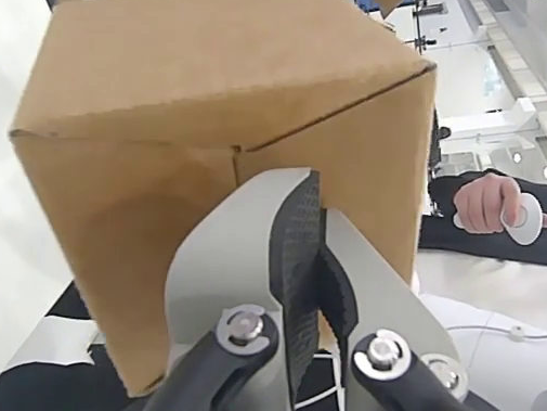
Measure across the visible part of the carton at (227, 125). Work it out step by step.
Actual span ≈ 8.7 cm
Endpoints: (40, 203), (410, 49)
Span in the image = √((410 − 40)² + (203 − 49)²) = 401 px
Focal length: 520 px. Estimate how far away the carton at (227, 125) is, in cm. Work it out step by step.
Distance = focal length × actual span ÷ span in the image = 520 × 8.7 ÷ 401 = 11.3 cm
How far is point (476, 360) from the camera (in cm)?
44.7
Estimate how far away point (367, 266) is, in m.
0.115
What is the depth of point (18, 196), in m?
0.473
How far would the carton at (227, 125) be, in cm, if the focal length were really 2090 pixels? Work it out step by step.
Distance = focal length × actual span ÷ span in the image = 2090 × 8.7 ÷ 401 = 45.3 cm
